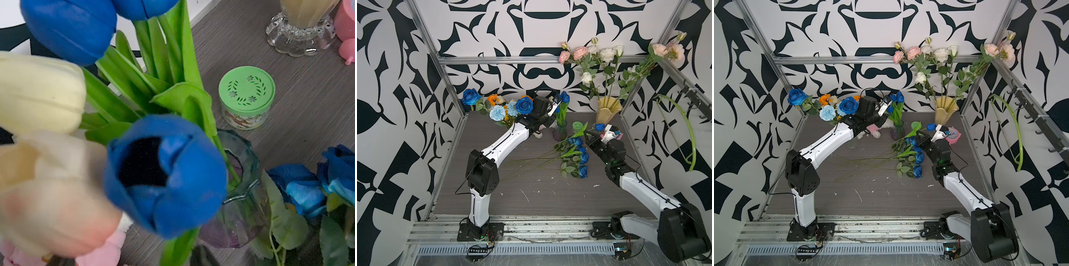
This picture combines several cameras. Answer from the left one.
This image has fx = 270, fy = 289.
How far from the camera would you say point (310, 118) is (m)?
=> 0.397 m
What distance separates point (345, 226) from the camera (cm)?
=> 28.0 cm
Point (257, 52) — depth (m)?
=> 0.455 m
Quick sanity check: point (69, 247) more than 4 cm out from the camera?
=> yes
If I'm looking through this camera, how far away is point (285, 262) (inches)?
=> 12.5 in
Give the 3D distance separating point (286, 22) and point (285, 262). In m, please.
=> 0.306 m
